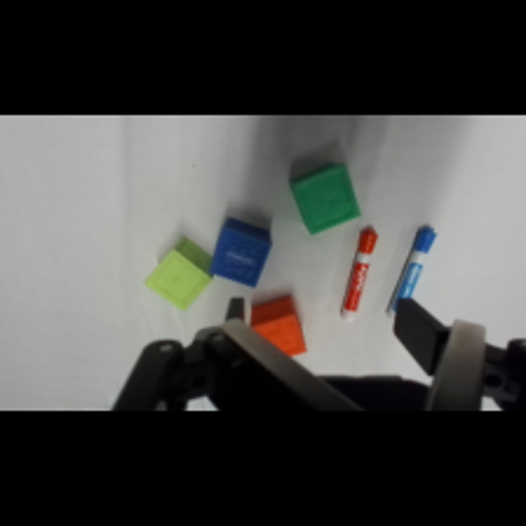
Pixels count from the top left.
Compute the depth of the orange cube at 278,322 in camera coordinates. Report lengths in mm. 344 millimeters
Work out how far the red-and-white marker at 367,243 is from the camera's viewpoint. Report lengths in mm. 350 millimeters
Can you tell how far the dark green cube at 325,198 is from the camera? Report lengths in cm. 29.4 centimeters
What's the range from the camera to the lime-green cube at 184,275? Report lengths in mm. 320 millimeters
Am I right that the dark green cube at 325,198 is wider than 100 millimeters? no
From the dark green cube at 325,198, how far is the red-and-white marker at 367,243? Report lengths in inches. 3.7 inches
